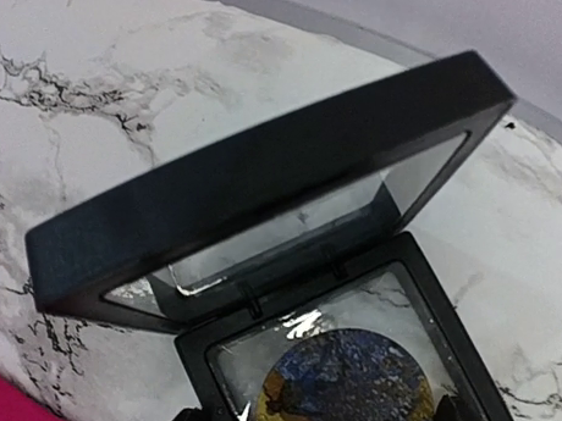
which one closer to camera, the point at <380, 199> or the point at <80, 385>? the point at <380, 199>
What is the Euclidean distance between the point at <380, 199> and the point at <137, 332>? 81 mm
What depth would a depth sensor at the camera report for the point at <451, 264>? 117 mm
Pick the farther one: the point at <242, 114> or the point at <343, 241>. the point at <242, 114>
how far away is the point at <170, 402> from the camera in this shot 105 mm
How far apart are the point at <451, 264> and the point at <343, 241> in real space, point to point? 47 mm
